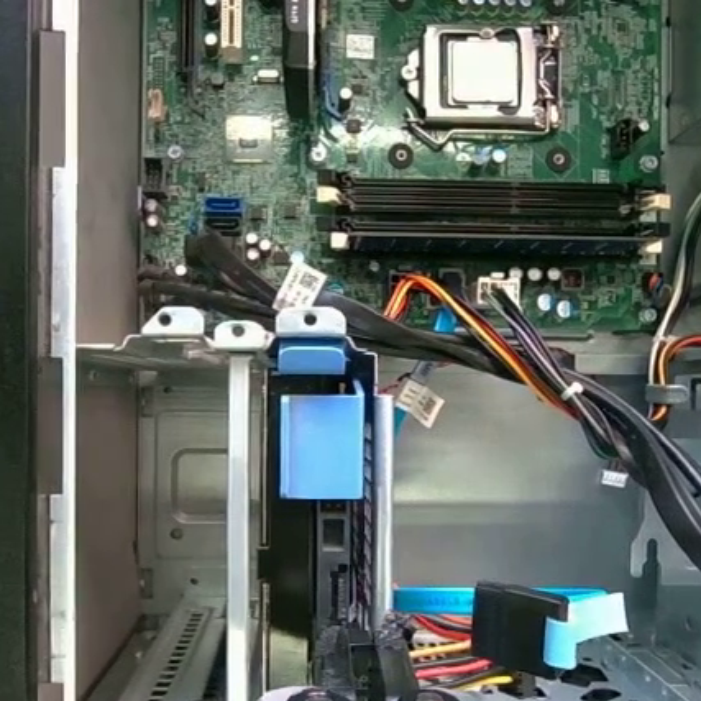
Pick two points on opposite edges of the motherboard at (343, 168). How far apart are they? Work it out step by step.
True span ≈ 24.4 cm
Edge pixels: (143, 168), (660, 168)
Span in the image = 660 − 143 = 517 px
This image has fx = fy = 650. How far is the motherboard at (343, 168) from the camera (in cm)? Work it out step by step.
Distance from the camera = focal length × true span / span in the image = 650 × 24.4 / 517 = 30.7 cm
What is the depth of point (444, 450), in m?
0.326
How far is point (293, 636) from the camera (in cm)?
17.0
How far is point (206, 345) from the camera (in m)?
0.172
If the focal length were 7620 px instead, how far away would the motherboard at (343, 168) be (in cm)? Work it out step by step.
Distance from the camera = focal length × true span / span in the image = 7620 × 24.4 / 517 = 359.6 cm
